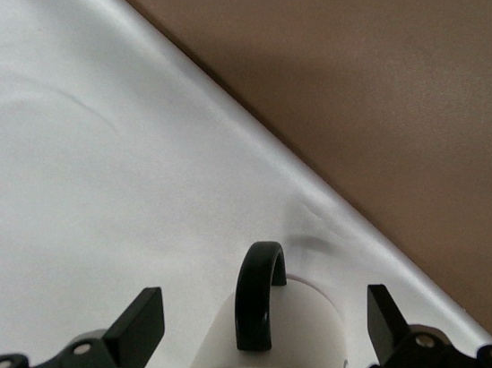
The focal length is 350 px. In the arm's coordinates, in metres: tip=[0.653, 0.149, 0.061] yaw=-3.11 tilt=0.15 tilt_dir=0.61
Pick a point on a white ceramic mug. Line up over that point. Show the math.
White ceramic mug: at (281, 332)
Where the gripper would land: (266, 290)
Gap right in the picture ~ 0.007 m
Gap up in the picture ~ -0.024 m
Picture right, in the arm's axes = (cos(yaw), sin(yaw)) = (cos(-3.11), sin(-3.11)) = (-1.000, -0.032)
Picture up, in the arm's axes = (-sin(yaw), cos(yaw)) = (0.032, -1.000)
Move = gap right * picture right + gap up * picture up = 0.007 * (-1.000, -0.032) + (-0.024) * (0.032, -1.000) = (-0.008, 0.024) m
New position = tip + move = (0.653, 0.149) + (-0.008, 0.024) = (0.645, 0.173) m
Distance to move = sqrt((-0.008)**2 + 0.024**2) = 0.025 m
Lined up before moving (within 0.02 m)? 0.025 >= 0.02, so no
